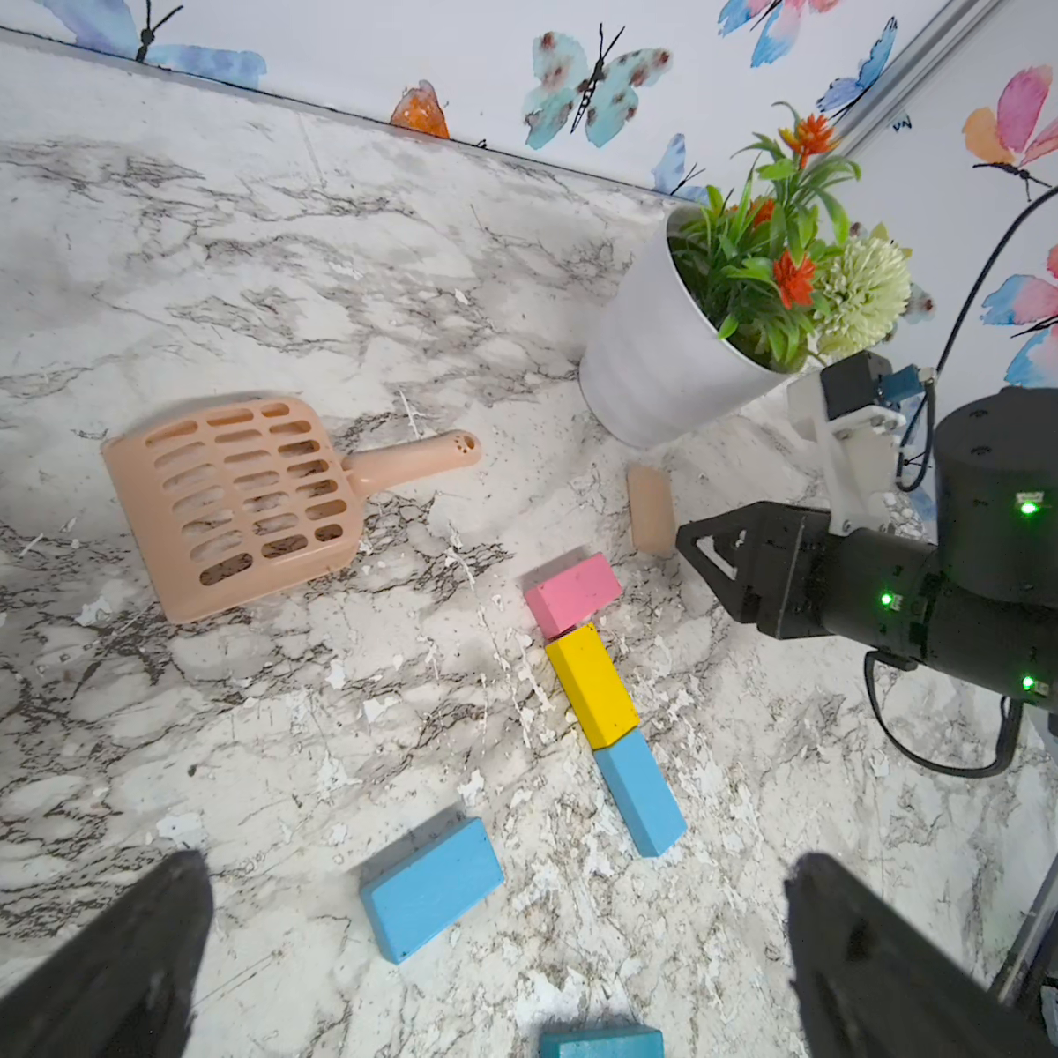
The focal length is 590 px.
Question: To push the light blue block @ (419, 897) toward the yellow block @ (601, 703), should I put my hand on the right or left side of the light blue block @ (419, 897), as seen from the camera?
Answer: Left.

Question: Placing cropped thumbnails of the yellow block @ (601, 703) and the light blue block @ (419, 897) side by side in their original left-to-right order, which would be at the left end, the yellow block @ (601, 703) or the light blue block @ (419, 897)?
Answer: The light blue block.

